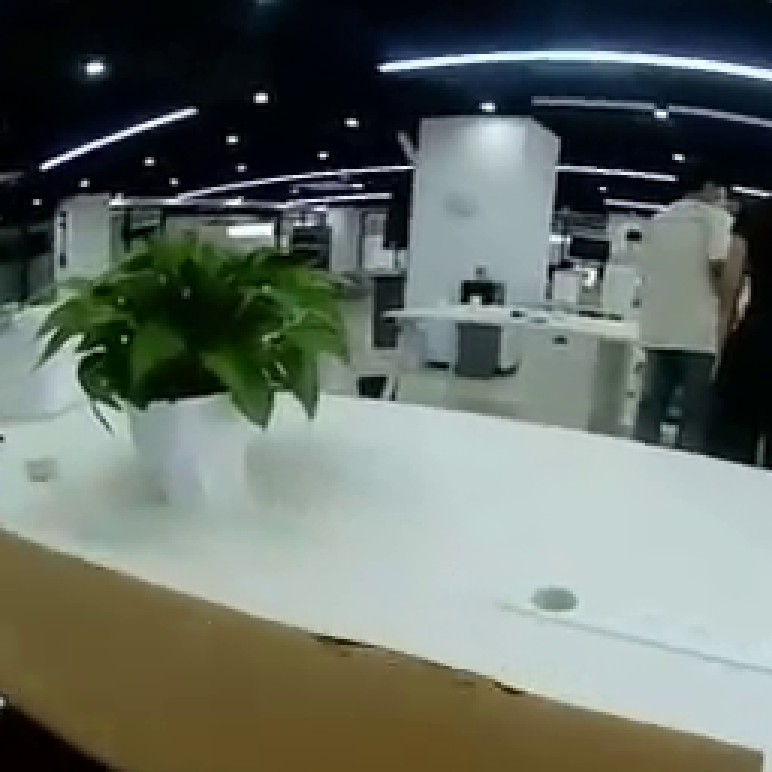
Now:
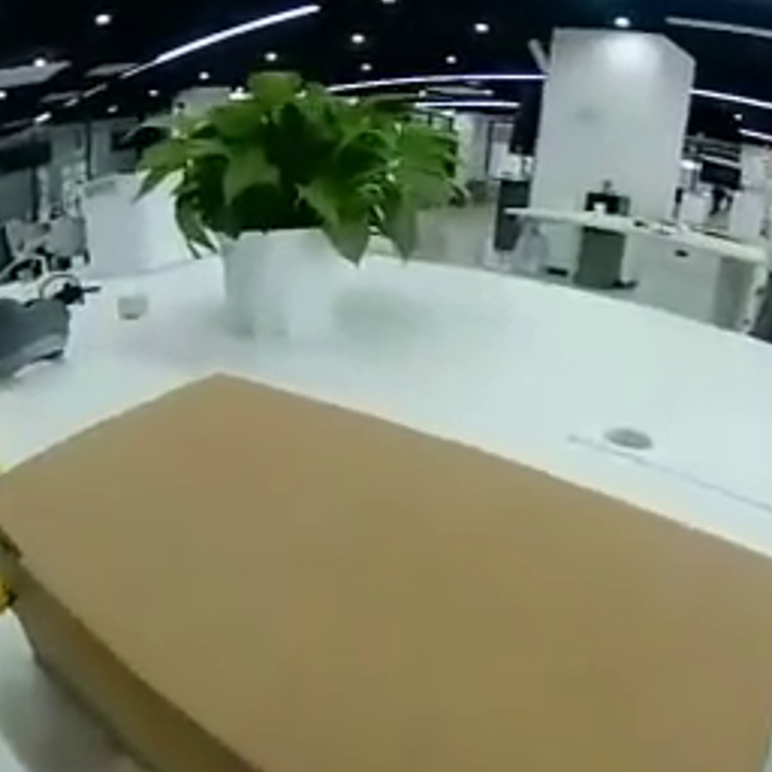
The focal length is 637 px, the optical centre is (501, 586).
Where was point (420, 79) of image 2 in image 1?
[293, 177]
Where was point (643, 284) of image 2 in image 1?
[523, 370]
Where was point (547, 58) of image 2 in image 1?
[415, 148]
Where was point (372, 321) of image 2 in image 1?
[284, 471]
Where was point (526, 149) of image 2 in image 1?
[399, 242]
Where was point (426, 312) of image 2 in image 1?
[333, 460]
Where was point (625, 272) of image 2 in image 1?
[504, 359]
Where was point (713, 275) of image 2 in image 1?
[592, 360]
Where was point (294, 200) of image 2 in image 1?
[198, 368]
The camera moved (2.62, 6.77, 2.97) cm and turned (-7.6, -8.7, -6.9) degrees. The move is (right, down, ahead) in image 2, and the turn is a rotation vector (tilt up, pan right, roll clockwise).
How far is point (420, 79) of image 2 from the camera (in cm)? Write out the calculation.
In image 1: (293, 177)
Lens distortion: too large to triangulate
Estimated depth ≈ 503.3 cm
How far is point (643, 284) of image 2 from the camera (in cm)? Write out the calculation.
In image 1: (523, 370)
Lens distortion: too large to triangulate
Estimated depth ≈ 291.8 cm
